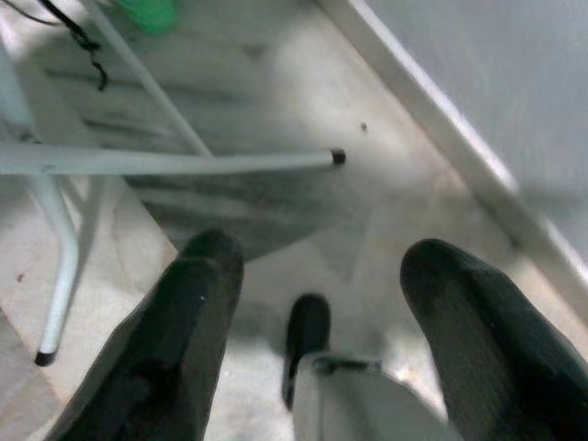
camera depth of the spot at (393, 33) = 63.6 centimetres
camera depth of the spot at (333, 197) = 69.0 centimetres
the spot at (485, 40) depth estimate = 48.5 centimetres
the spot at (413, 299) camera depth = 9.7 centimetres
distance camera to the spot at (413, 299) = 9.7 centimetres
